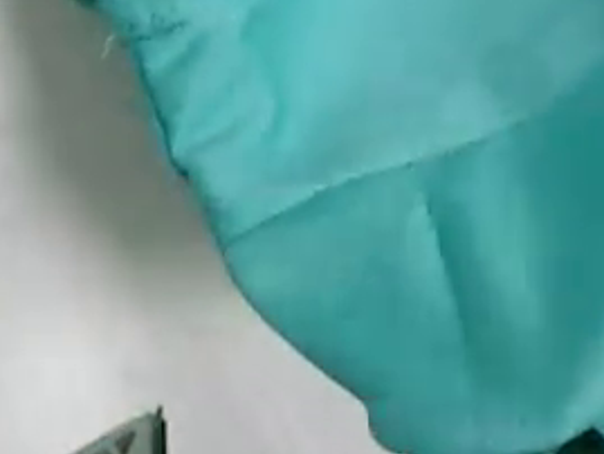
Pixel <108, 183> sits 9.9 inches from the camera.
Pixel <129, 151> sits 9.8 inches from the camera.
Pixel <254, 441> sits 10.3 inches from the camera.
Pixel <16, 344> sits 10.4 inches from the camera.
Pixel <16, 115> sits 9.9 inches from the camera.
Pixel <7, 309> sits 10.3 inches from the camera.
